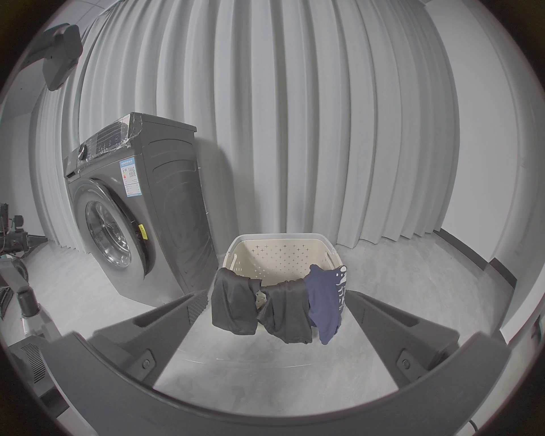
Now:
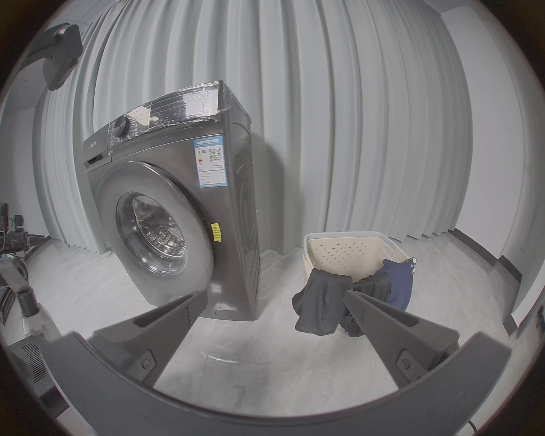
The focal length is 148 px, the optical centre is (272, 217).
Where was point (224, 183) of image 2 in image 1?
[139, 193]
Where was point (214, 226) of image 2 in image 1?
[140, 226]
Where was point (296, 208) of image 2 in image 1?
[252, 210]
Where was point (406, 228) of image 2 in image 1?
[380, 229]
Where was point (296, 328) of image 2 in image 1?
[215, 325]
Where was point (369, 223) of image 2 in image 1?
[331, 224]
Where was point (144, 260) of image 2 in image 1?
[106, 252]
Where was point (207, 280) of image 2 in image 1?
[144, 272]
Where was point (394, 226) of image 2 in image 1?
[365, 227]
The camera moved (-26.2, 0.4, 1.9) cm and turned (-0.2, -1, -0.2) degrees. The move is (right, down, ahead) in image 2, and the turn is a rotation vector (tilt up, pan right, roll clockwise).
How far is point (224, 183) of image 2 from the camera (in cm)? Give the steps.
In image 1: (139, 193)
Lens distortion: too large to triangulate
Estimated depth ≈ 31.6 cm
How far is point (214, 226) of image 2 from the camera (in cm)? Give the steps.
In image 1: (140, 226)
Lens distortion: too large to triangulate
Estimated depth ≈ 36.0 cm
